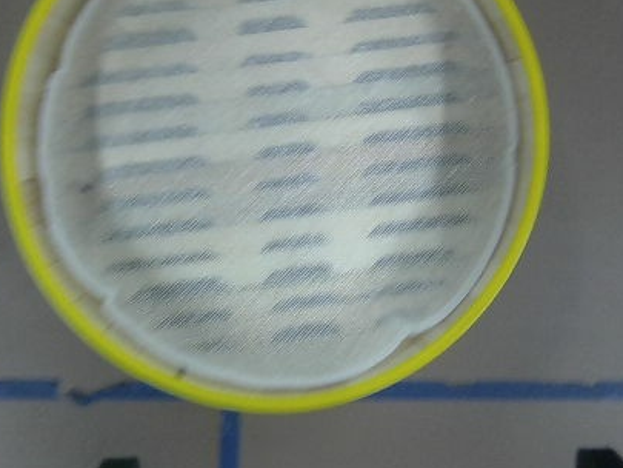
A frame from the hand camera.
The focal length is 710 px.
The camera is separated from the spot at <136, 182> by 0.319 m.
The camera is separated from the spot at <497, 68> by 0.319 m.
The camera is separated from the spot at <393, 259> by 0.335 m.
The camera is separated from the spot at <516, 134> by 0.321 m.
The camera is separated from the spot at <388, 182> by 0.331 m.
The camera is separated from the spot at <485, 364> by 0.367 m.
